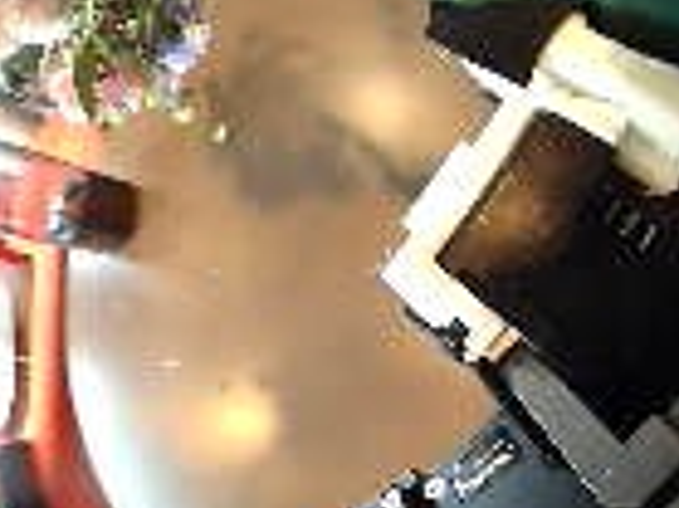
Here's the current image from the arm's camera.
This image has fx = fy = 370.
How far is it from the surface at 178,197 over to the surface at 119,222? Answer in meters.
0.107 m
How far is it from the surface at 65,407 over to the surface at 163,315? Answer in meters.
0.750 m
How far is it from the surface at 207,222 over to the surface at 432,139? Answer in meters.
0.261 m
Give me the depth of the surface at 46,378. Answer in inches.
31.4 in
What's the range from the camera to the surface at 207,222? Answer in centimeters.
40.9 cm
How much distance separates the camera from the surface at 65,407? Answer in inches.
31.8 in
